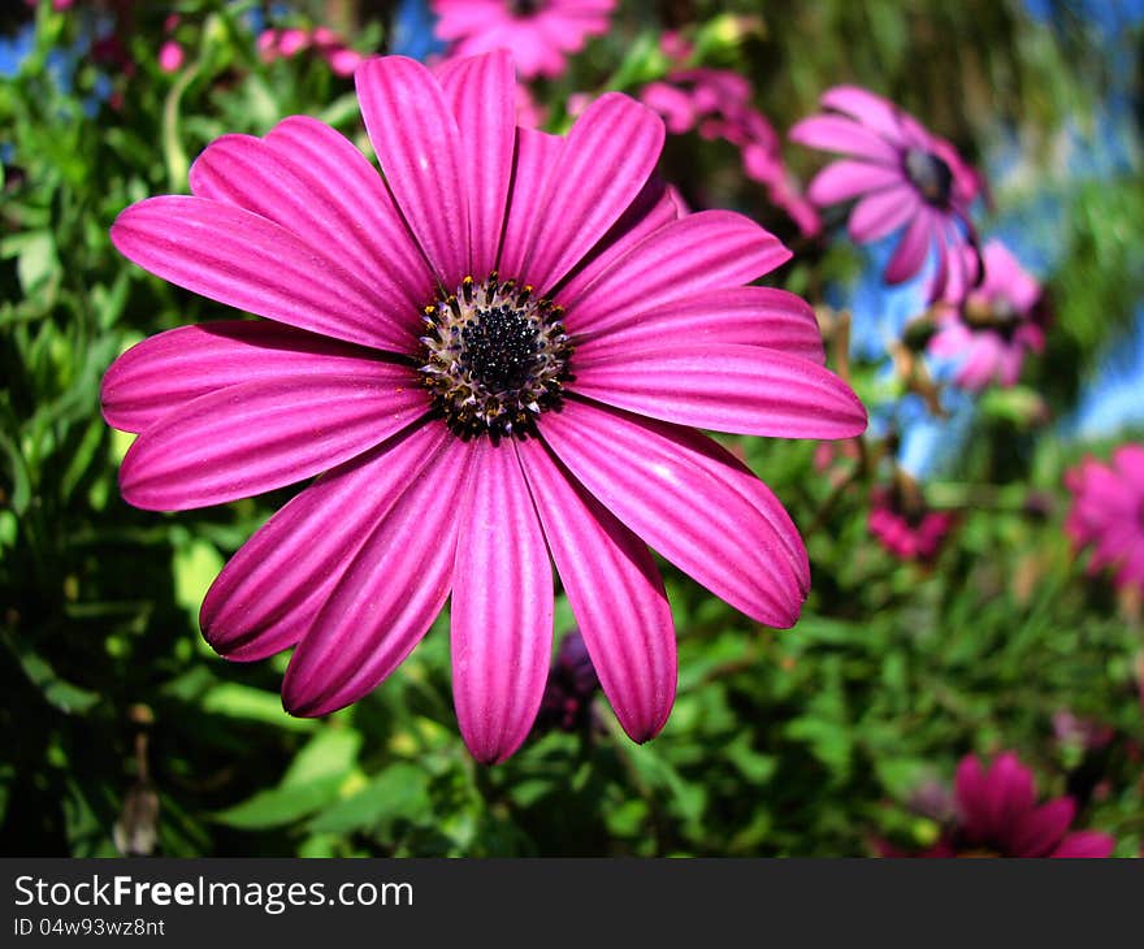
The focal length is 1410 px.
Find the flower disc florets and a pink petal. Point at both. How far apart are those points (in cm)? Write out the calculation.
Flower disc florets: at (494, 358), depth ≈ 12.8 cm
Pink petal: at (501, 607), depth ≈ 10.9 cm
Offset across the image ≈ 2.1 cm
Depth offset = 12.8 − 10.9 = 1.9 cm
Distance = √(offset across the image² + depth offset²) = √(2.1² + 1.9²) = 2.8 cm
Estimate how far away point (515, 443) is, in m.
0.124
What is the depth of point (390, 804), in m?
0.140
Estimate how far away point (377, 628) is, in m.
0.107
